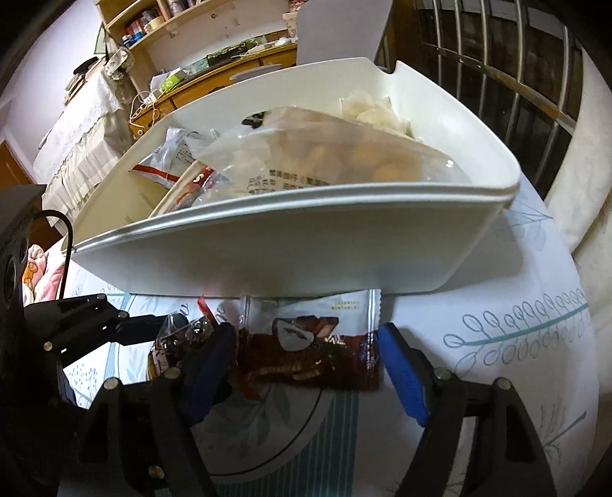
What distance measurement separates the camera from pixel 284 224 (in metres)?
0.07

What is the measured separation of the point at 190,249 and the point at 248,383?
8.0cm

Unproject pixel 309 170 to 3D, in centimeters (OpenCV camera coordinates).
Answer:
(0.1, -3.9, 9.3)

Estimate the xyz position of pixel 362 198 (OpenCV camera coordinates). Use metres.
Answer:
(0.015, -0.018, 0.062)

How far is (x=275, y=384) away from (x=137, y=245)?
4.09 inches

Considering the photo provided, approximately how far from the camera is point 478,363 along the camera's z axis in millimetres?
95

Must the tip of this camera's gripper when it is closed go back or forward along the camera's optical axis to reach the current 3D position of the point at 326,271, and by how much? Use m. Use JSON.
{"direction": "back", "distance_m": 0.025}

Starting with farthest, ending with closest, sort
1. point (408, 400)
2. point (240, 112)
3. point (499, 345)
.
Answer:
point (240, 112) > point (499, 345) > point (408, 400)

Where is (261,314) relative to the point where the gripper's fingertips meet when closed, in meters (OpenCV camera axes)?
(-0.027, -0.007, 0.001)

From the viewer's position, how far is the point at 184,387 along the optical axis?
0.215ft

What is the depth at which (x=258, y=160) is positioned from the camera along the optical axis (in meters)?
0.09

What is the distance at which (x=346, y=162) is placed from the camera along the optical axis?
92 millimetres

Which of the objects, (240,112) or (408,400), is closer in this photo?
(408,400)

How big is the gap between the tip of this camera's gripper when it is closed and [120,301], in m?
0.20

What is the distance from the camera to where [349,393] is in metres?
0.11

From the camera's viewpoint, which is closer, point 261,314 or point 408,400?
point 408,400

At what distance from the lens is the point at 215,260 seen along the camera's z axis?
4.02 inches

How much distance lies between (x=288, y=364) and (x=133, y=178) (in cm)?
25.6

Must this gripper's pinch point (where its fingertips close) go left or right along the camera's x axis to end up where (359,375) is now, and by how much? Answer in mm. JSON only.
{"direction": "right", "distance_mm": 25}

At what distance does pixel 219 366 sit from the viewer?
90 mm

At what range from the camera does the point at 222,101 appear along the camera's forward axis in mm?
230

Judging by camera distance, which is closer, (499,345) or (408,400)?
(408,400)

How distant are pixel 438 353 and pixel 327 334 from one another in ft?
0.20

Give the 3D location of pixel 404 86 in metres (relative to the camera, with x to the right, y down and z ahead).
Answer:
(0.091, -0.165, 0.159)

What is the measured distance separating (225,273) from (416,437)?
0.429 ft

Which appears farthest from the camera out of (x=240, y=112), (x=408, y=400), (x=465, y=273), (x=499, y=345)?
(x=240, y=112)

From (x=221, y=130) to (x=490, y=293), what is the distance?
1.119 feet
